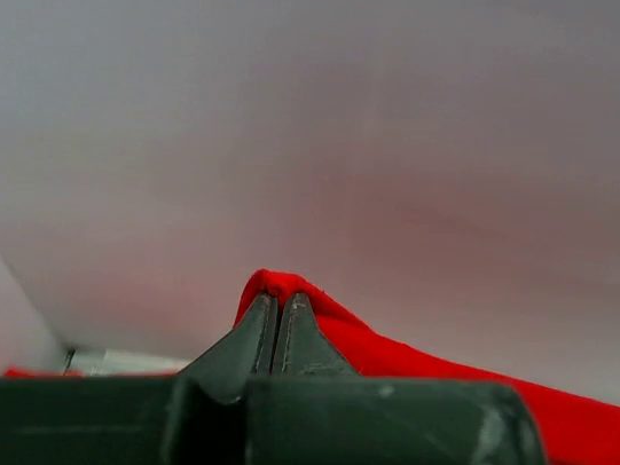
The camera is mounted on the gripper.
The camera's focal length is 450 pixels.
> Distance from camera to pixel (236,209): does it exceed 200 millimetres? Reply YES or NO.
YES.
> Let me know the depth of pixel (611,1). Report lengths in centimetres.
28.8 centimetres.
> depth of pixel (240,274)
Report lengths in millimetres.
495 millimetres.
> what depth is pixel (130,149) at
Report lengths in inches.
15.4 inches.
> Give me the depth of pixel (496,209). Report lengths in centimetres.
40.2 centimetres.
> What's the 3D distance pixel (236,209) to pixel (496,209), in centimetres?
23.6 centimetres.
